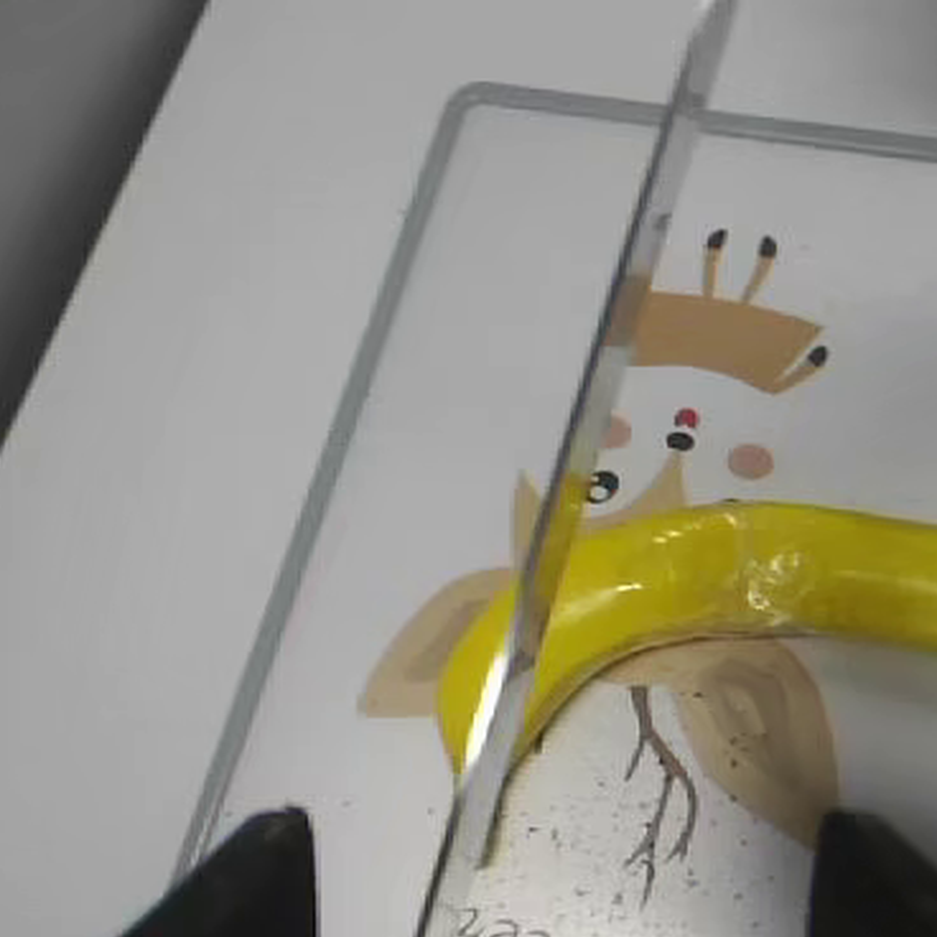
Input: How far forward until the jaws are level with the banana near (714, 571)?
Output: Still 7.8 inches.
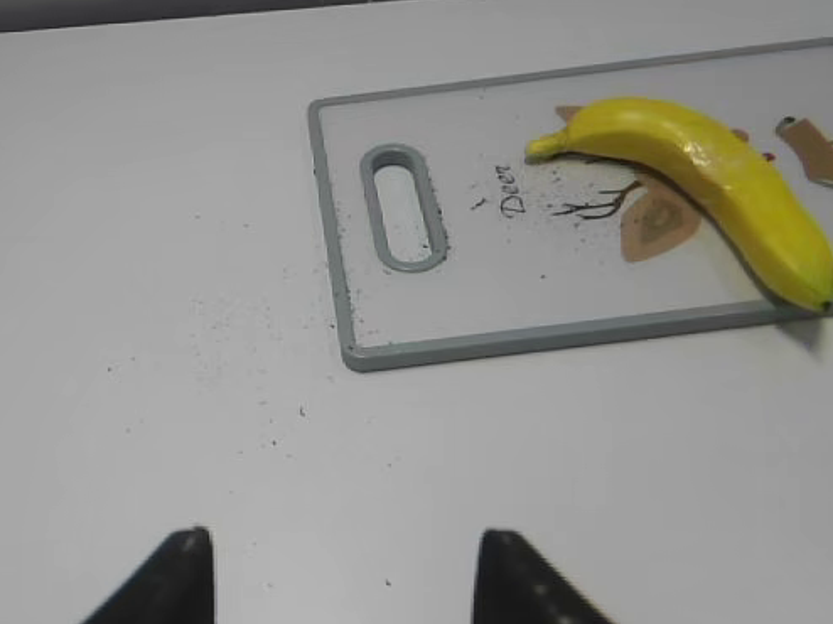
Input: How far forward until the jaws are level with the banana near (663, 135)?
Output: Still 15.1 inches.
